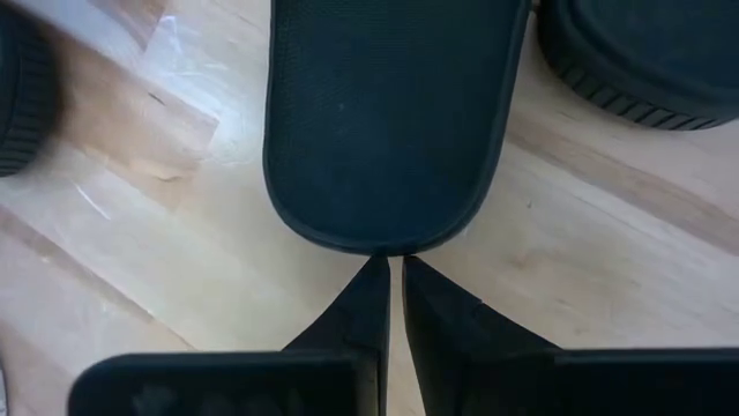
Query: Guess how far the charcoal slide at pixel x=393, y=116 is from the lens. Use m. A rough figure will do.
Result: about 0.12 m
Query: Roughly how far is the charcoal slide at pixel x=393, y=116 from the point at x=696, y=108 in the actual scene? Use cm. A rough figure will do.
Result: about 8 cm
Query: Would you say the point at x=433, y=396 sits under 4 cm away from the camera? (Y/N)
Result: N
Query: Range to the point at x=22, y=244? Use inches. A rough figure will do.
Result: about 7 in
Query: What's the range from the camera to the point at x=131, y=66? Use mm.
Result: about 166 mm
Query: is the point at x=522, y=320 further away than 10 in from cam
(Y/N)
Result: N
